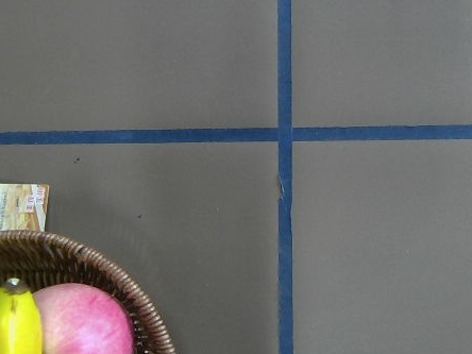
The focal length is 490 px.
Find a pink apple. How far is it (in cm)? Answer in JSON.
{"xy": [82, 341], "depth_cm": 28.8}
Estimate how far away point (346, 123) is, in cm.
35.4
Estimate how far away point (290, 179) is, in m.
0.357
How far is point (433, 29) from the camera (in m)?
0.349
